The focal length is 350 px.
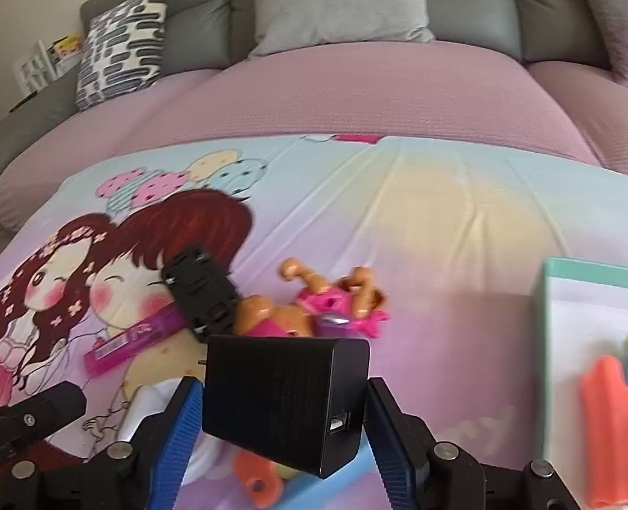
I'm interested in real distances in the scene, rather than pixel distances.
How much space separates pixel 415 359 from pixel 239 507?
110mm

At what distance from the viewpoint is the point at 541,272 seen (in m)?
0.151

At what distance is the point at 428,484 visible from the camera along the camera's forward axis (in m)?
0.064

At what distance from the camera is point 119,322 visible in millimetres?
212

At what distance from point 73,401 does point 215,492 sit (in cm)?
7.9

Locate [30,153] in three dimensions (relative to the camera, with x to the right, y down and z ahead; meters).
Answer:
(-0.861, -0.352, 0.776)

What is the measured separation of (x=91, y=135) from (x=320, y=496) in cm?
85.5

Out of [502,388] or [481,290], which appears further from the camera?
[481,290]

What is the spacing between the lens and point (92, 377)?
0.602 feet

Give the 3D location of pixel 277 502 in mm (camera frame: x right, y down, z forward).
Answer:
(-12, 96, 110)

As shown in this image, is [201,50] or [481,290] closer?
[481,290]

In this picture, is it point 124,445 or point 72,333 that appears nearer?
point 124,445

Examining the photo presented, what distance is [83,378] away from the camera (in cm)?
18.3

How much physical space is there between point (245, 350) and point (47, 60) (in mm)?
1923

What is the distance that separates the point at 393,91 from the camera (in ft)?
1.351

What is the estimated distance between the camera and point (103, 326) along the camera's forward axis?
21.2cm

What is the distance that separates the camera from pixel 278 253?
0.225 meters

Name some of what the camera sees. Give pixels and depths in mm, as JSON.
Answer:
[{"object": "bed sheet", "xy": [440, 245], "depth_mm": 207}, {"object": "black charger block", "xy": [286, 401], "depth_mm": 90}]
